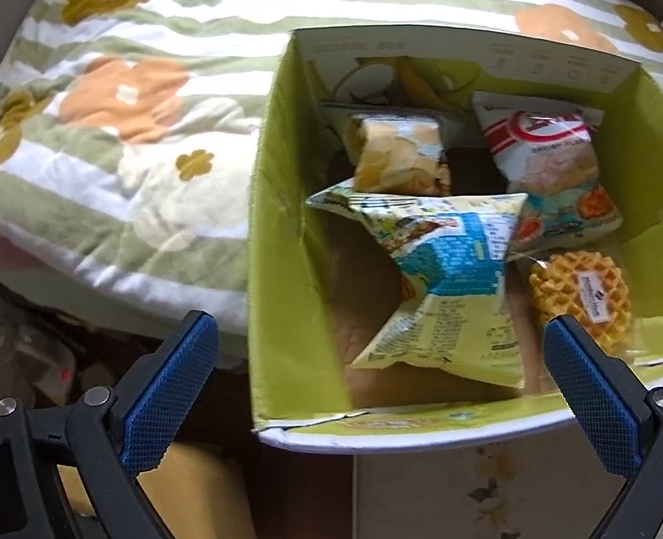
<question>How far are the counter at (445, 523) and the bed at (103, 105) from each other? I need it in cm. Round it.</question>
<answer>72</answer>
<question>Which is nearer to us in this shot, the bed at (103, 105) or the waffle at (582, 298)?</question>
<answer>waffle</answer>
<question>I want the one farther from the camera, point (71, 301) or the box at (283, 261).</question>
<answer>point (71, 301)</answer>
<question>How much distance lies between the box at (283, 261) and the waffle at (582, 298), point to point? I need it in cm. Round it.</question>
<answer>20</answer>
